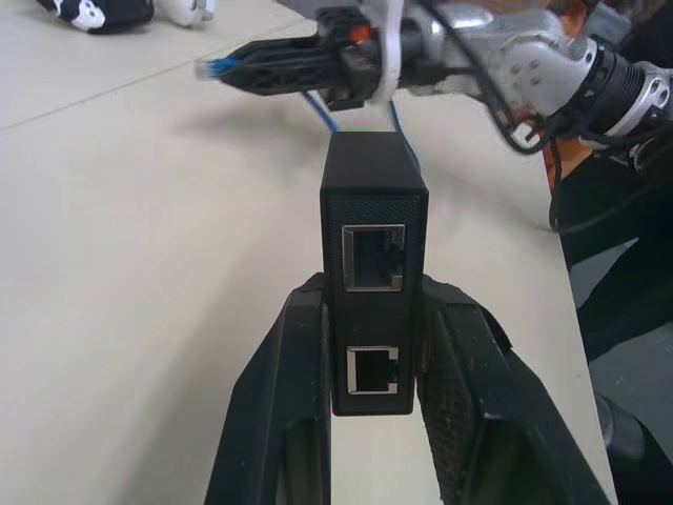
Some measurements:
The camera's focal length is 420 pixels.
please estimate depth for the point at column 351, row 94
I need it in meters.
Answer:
0.279
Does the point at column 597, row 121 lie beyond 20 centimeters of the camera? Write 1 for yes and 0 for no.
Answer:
1
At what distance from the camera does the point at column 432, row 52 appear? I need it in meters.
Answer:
0.273
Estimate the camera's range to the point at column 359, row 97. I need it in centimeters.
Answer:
28.3
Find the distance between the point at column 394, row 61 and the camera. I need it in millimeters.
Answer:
259
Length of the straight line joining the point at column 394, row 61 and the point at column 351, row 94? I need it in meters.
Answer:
0.036
